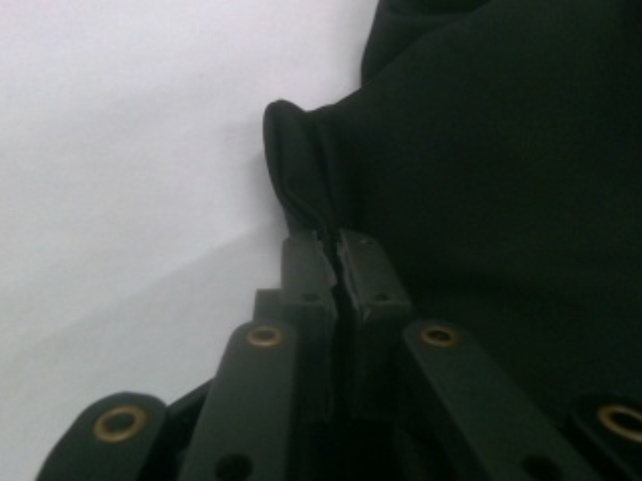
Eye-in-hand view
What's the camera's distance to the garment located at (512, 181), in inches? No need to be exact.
5 in
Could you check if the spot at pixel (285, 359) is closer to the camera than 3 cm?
no
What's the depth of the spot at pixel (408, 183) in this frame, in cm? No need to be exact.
11 cm
